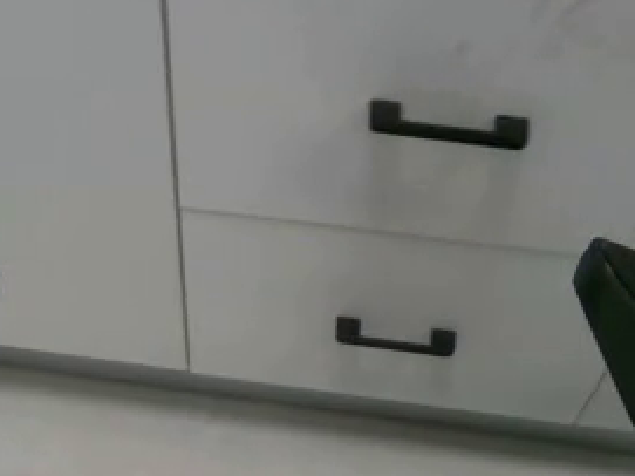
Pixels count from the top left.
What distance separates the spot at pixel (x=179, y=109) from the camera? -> around 52.1cm
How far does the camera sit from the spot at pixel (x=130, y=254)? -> around 61.5cm
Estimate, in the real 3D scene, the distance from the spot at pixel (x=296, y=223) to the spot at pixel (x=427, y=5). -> around 18.5cm
